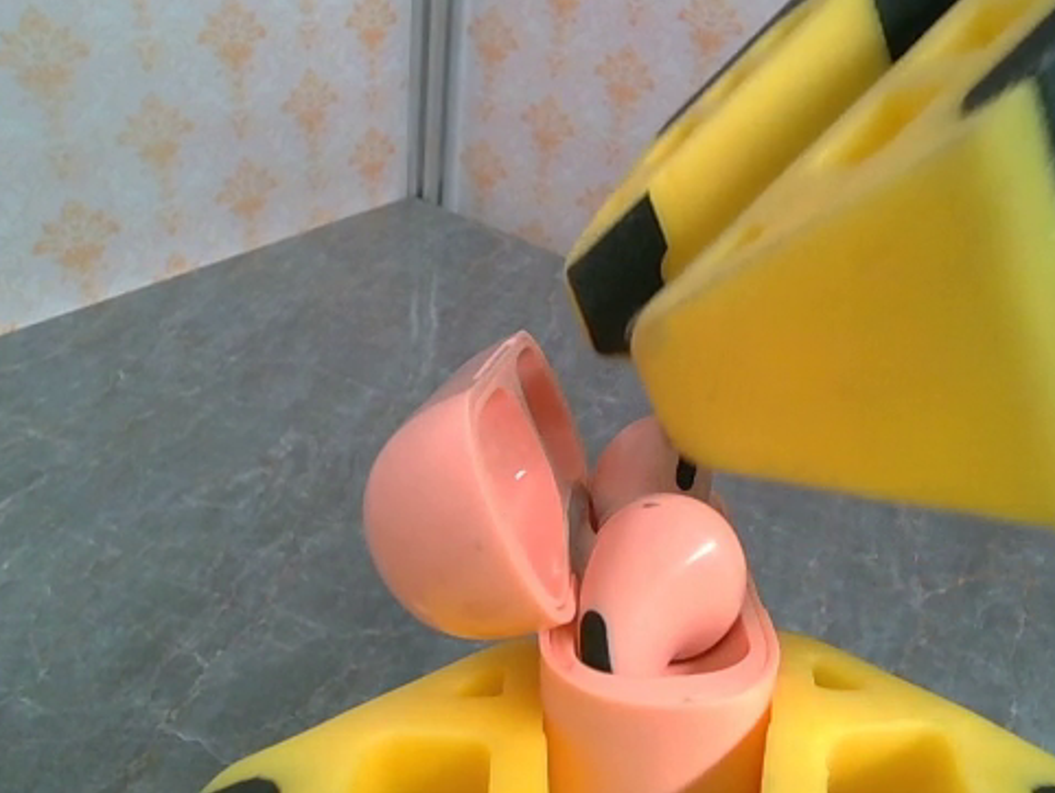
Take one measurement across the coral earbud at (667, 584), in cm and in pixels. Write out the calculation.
True size ≈ 1.4 cm
Endpoints: (583, 584), (745, 584)
Size in the image = 745 − 583 = 162 px
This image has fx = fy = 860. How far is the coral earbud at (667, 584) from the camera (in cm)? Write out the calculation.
Depth = focal length × true size / size in the image = 860 × 1.4 / 162 = 7.4 cm
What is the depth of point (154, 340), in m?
0.572
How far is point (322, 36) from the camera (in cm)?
71.8
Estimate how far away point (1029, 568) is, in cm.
52.4
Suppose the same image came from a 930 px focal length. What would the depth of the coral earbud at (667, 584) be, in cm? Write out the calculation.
Depth = focal length × true size / size in the image = 930 × 1.4 / 162 = 8.0 cm
